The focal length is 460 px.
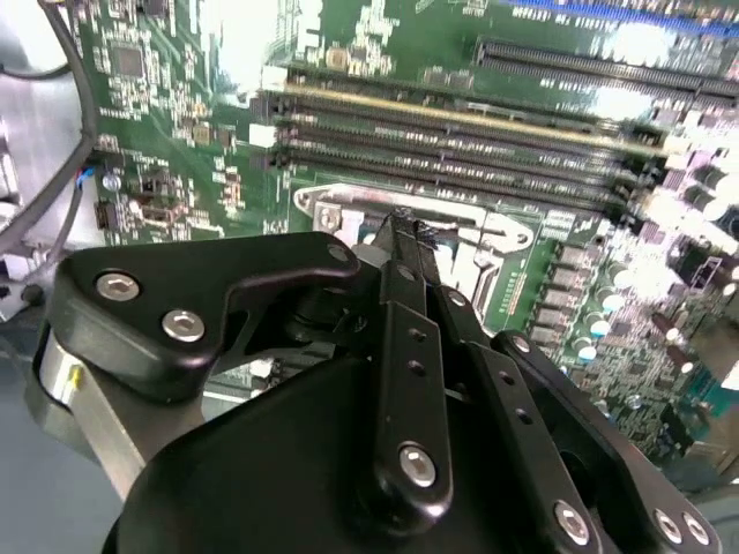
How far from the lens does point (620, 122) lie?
0.167 metres

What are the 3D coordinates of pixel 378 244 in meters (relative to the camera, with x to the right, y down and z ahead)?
(0.003, -0.010, 0.151)

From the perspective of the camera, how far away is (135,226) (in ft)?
0.704

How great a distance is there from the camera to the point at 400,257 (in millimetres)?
130

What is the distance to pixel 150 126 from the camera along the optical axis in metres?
0.189

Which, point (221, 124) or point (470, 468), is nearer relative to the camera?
point (470, 468)

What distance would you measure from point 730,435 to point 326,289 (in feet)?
0.707

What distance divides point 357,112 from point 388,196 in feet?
0.118

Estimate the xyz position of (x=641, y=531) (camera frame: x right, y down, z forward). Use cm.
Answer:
(4.6, 4.3, 7.5)

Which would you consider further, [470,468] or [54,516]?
[54,516]

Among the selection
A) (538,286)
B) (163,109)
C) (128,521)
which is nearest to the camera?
(128,521)

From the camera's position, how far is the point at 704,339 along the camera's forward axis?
0.202 meters

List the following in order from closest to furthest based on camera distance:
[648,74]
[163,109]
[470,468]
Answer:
[470,468] → [648,74] → [163,109]

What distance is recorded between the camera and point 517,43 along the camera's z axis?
15.8 cm

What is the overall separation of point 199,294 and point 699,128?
183mm

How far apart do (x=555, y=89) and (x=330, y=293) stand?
12.0 cm

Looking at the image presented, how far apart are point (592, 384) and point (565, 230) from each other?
8.9 centimetres

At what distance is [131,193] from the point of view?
0.675 ft

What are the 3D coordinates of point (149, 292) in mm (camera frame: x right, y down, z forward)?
(-35, 3, 74)

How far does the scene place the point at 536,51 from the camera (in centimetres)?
15.3

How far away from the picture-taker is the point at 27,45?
0.191 meters

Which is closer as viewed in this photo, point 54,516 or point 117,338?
point 117,338

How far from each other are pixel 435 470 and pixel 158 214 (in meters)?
0.173
